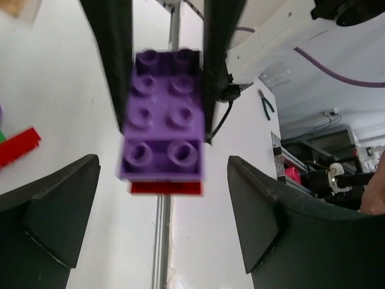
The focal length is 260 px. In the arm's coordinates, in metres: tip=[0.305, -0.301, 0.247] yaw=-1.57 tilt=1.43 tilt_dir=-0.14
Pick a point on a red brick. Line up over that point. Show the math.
Red brick: pixel (166, 188)
Spot straight below the gripper: (20, 212)
Offset right in the image ≈ -0.019 m (measured parallel to the ground, though from here the point appears right of the landing spot)
Offset up in the image ≈ -0.025 m (measured parallel to the ground, though from here the point appears above the landing spot)
Image right, in the arm's axes = (cos(yaw), sin(yaw)) = (cos(-1.57), sin(-1.57)) = (0.001, -1.000)
Image up, in the arm's axes = (-sin(yaw), cos(yaw)) = (1.000, 0.001)
Move = offset right × image right + offset up × image up = -0.019 × (0.001, -1.000) + (-0.025) × (1.000, 0.001) = (-0.025, 0.019) m
Target = tip + move = (0.305, -0.301) + (-0.025, 0.019) = (0.280, -0.282) m
Distance to move = √((-0.025)² + 0.019²) = 0.031 m
Lined up before moving (within 0.02 m)? 0.031 ≥ 0.02, so no
